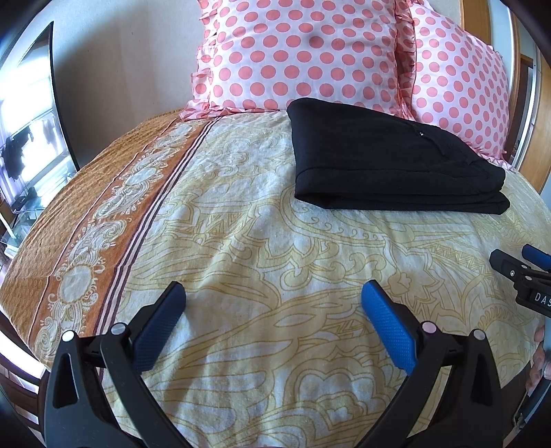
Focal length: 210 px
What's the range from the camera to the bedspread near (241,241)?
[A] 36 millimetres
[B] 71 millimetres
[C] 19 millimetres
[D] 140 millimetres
[D]
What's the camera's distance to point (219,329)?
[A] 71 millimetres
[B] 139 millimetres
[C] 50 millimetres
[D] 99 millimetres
[D]
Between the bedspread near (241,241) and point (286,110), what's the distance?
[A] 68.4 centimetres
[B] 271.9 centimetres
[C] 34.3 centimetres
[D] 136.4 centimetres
[C]
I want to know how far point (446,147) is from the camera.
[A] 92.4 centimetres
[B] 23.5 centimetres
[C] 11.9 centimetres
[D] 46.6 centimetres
[B]
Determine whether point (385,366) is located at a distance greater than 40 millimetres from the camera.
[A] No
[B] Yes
[B]
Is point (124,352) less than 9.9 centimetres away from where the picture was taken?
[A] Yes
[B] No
[A]
